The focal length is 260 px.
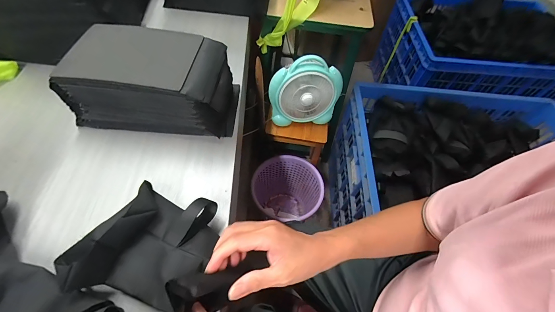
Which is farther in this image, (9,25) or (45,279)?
(9,25)

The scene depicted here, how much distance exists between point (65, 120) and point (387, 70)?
152.0cm

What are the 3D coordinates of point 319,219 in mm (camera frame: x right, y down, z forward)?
(184, 278, 1143)

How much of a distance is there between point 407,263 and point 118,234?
469 mm

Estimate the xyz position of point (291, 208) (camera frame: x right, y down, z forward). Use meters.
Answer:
(0.065, 0.241, 1.213)

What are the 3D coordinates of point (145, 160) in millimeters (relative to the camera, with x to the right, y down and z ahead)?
(-248, 8, 494)

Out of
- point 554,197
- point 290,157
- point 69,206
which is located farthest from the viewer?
point 290,157

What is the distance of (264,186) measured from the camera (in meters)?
1.228

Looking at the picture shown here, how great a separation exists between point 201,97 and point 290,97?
1.491 feet

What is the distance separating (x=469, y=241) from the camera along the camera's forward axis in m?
0.270

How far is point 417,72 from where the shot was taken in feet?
4.080

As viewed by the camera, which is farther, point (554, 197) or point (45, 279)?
point (45, 279)

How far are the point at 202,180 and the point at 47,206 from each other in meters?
0.251

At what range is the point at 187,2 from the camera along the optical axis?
2.444 ft

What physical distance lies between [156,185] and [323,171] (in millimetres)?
1004

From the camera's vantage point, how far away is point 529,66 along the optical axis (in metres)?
1.152

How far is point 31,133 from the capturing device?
1.666ft

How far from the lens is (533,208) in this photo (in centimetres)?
21.9

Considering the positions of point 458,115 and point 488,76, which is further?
point 488,76

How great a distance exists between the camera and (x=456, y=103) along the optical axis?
1.013 metres

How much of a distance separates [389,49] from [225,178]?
59.99 inches

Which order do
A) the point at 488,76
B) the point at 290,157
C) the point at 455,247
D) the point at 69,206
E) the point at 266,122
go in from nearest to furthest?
the point at 455,247
the point at 69,206
the point at 266,122
the point at 290,157
the point at 488,76

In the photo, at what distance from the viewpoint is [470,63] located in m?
1.133
